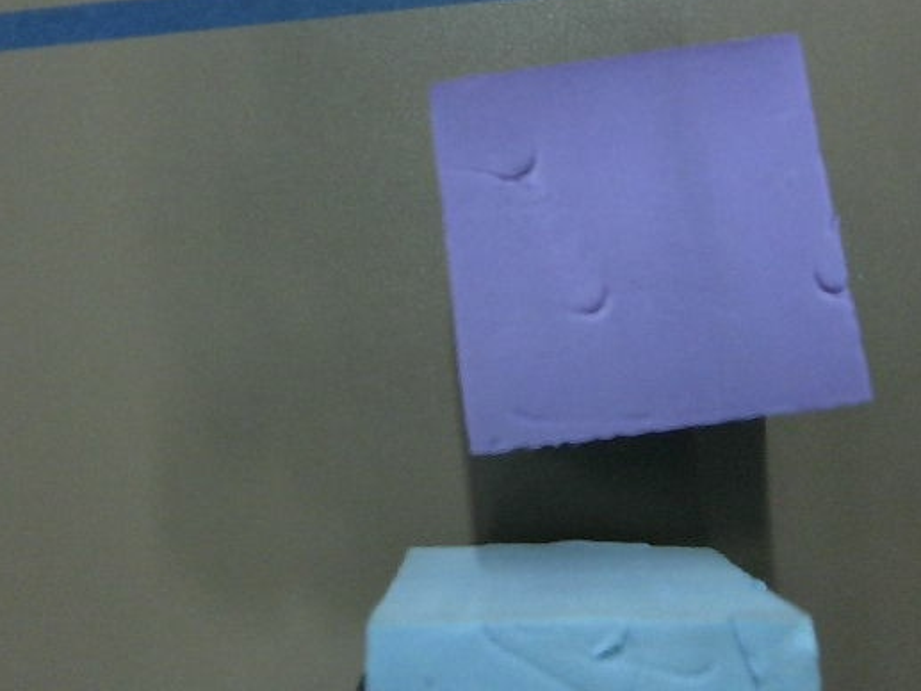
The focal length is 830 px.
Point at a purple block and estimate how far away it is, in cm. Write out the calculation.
Position in the image: (642, 248)
Opposite edges: (449, 270), (835, 217)
Apparent size = √((835 - 449)² + (270 - 217)²) = 390 px
Actual size ≈ 6.0 cm
Depth = focal length × actual size / apparent size = 830 × 6.0 / 390 = 12.8 cm
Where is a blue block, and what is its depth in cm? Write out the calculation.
Position in the image: (588, 620)
Opposite edges: (369, 616), (809, 616)
Apparent size = 809 - 369 = 440 px
Actual size ≈ 6.5 cm
Depth = focal length × actual size / apparent size = 830 × 6.5 / 440 = 12.3 cm
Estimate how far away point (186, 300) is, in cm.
19.2
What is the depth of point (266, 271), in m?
0.192
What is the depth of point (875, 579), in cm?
17.8
